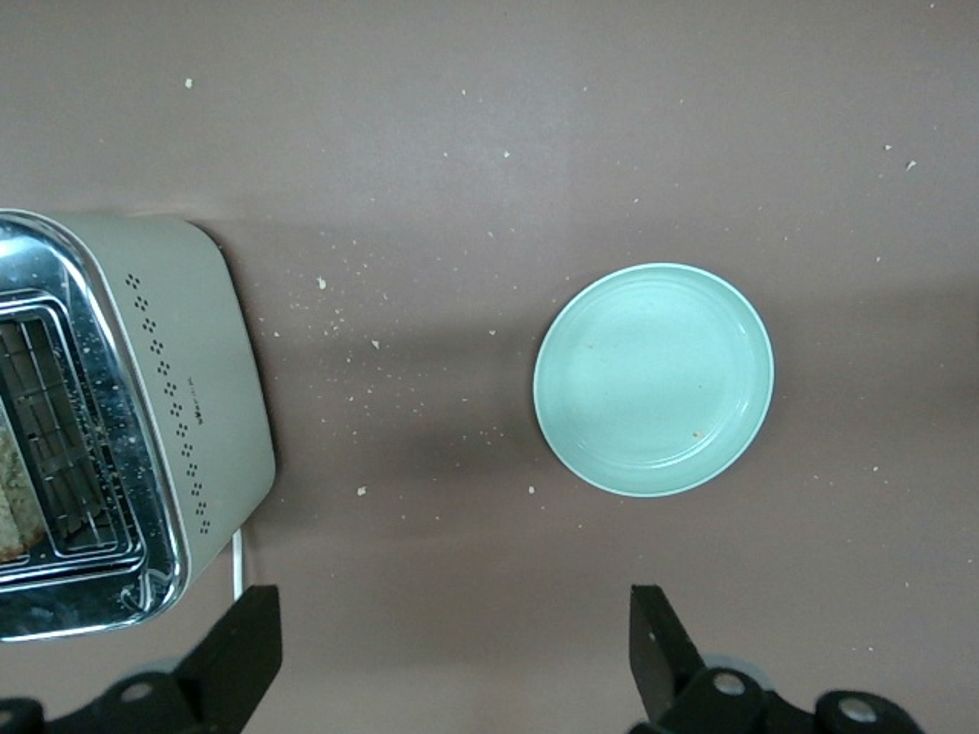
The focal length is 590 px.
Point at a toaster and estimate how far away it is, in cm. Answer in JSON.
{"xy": [138, 459], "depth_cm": 32.7}
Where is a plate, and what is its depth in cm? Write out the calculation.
Location: (653, 375)
Opposite edges: (534, 379), (773, 379)
Apparent size = 773 - 534 = 239 px
True size ~ 19.9 cm
Depth = focal length * true size / apparent size = 590 * 19.9 / 239 = 49.1 cm
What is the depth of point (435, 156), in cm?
46.4
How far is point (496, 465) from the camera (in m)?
0.526
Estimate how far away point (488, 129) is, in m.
0.459
